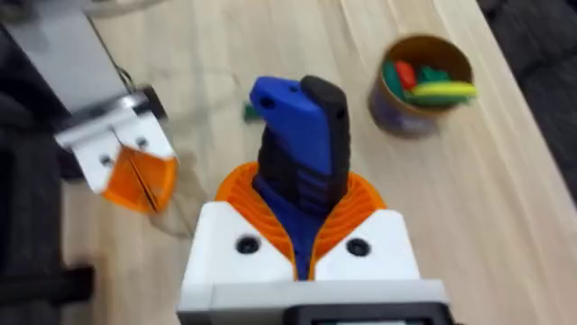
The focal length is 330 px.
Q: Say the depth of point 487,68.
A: 23.6 inches
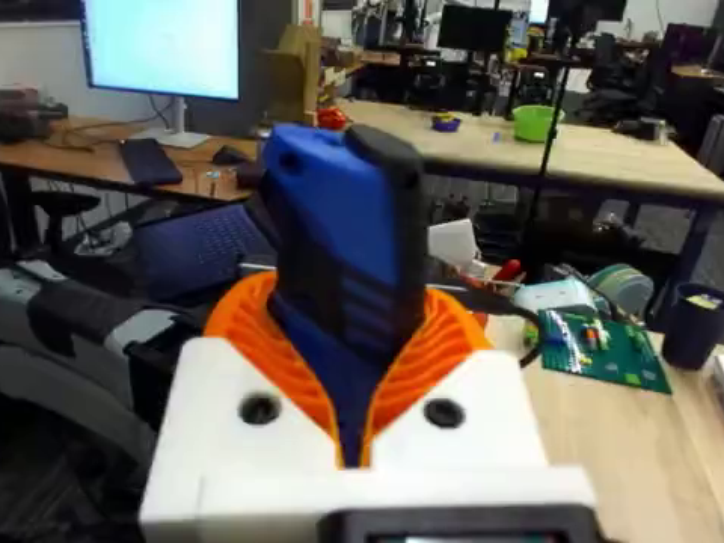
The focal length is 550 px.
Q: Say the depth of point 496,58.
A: 192.9 inches
